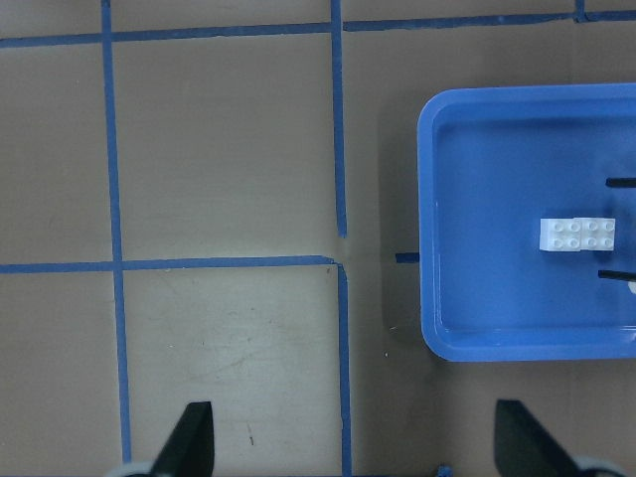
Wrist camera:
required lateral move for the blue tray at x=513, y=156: right
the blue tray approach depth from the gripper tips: 32.8 cm
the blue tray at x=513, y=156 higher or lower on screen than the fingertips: higher
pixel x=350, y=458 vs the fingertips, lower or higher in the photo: lower
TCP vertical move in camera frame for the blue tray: up
